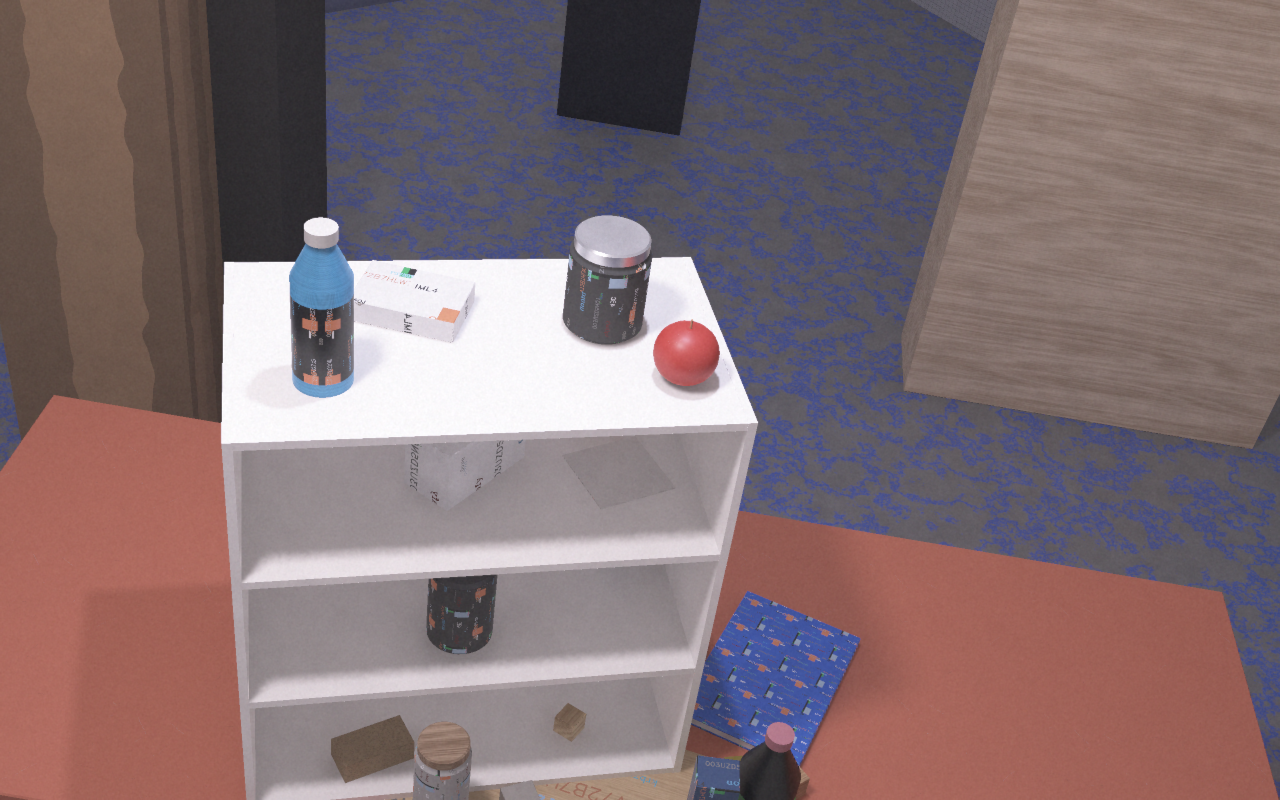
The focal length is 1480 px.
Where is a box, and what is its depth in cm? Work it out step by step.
Position in the image: (372, 748)
Edge pixels: (335, 762), (409, 735)
Size in pixels = sqrt((409 - 335)^2 + (762 - 735)^2) = 79 px
Actual size: about 8.9 cm
Distance from the camera = focal length * actual size / size in pixels = 1480 * 8.9 / 79 = 166.7 cm
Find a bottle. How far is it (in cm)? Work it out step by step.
Position in the image: (322, 314)
Edge pixels: (290, 308), (353, 308)
Size in pixels = 353 - 290 = 63 px
Actual size: about 5.6 cm
Distance from the camera = focal length * actual size / size in pixels = 1480 * 5.6 / 63 = 131.6 cm
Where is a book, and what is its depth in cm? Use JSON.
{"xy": [771, 674], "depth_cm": 191.2}
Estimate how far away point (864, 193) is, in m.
4.26
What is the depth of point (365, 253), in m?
3.72
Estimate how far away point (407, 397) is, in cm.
141.4
